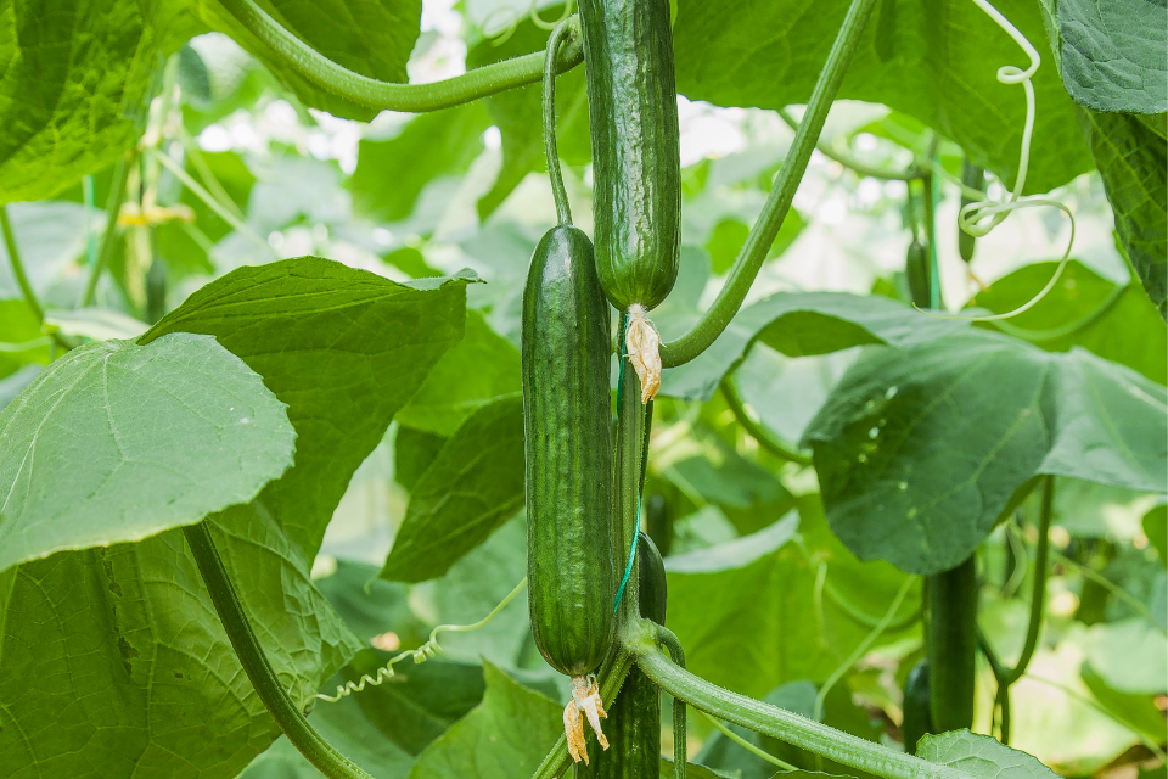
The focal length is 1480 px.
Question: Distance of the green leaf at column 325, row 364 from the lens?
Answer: Around 60.9 centimeters.

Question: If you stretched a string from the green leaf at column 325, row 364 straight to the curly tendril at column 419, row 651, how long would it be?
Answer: About 13.3 centimeters.

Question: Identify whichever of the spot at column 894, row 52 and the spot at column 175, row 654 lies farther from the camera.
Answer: The spot at column 894, row 52 is further away.

